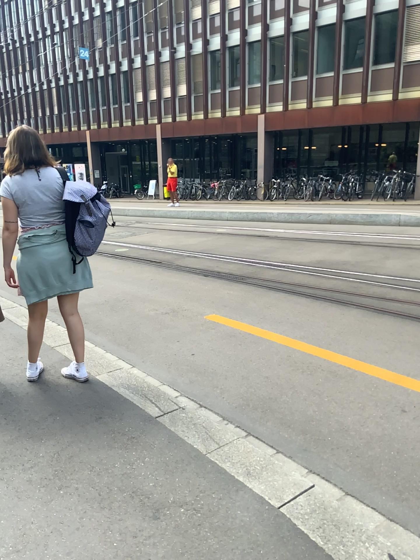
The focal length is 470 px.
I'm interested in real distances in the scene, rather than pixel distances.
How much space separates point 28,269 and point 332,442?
6.89ft

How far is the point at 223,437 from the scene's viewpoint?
8.18 ft

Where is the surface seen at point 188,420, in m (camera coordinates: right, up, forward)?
(-0.12, -0.84, 2.66)

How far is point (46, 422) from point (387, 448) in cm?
190

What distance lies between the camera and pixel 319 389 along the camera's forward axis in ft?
10.3

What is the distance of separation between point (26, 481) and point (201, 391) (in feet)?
4.30

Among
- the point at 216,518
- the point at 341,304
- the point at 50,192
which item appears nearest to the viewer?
the point at 216,518

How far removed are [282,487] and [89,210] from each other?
75.4 inches

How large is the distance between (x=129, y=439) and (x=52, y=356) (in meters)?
1.51

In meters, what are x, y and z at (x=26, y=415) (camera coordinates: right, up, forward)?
(-1.08, -0.84, 2.76)

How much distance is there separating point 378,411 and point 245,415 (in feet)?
2.68

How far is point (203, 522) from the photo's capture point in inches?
73.5

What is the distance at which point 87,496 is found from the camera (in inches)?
80.4

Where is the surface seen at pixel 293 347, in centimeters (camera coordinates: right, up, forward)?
(70, -61, 385)

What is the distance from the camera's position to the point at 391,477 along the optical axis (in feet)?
7.35

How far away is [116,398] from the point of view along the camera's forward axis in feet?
9.59

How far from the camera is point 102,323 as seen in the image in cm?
468

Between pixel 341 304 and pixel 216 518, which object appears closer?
pixel 216 518

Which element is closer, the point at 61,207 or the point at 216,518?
the point at 216,518

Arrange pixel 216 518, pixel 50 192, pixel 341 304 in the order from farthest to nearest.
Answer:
pixel 341 304
pixel 50 192
pixel 216 518

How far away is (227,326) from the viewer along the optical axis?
4465 mm

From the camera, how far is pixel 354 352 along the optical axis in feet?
12.2
